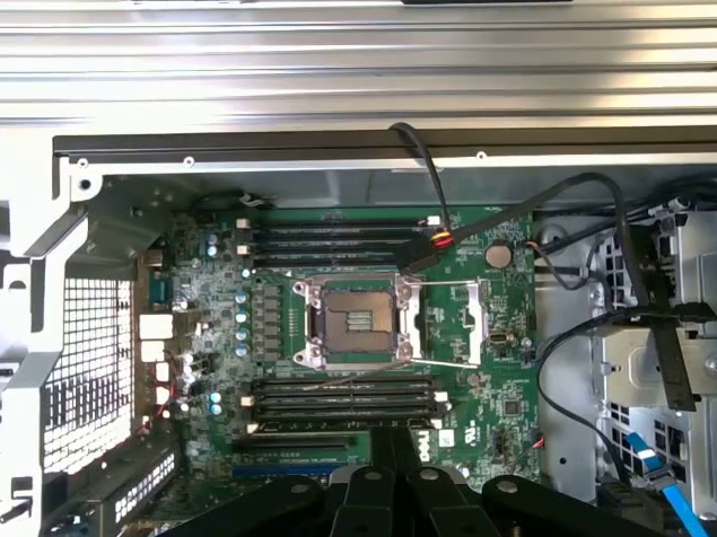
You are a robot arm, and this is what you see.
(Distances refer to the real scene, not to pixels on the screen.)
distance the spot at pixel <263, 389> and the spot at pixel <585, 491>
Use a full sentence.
The Euclidean distance from the spot at pixel <263, 389> to the spot at pixel <585, 491> measures 28.0 centimeters.
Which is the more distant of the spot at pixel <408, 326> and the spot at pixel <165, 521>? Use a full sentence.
Between the spot at pixel <165, 521> and the spot at pixel <408, 326>, the one that lies farther from the camera is the spot at pixel <408, 326>.
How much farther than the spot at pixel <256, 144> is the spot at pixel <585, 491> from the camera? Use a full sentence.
The extra depth of the spot at pixel <585, 491> over the spot at pixel <256, 144> is 15.7 centimeters.
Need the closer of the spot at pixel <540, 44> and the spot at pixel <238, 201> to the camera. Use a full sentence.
Comparing the spot at pixel <540, 44> and the spot at pixel <238, 201>, the smaller distance from the camera belongs to the spot at pixel <238, 201>.
